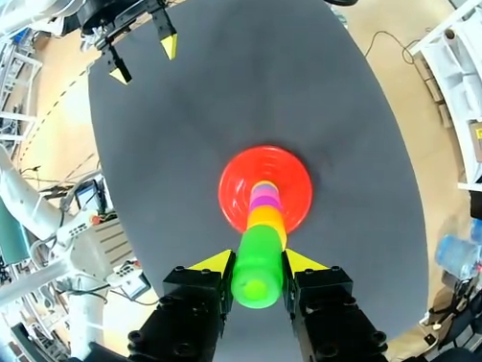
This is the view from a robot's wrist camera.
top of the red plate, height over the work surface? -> Around 2.1 centimeters.
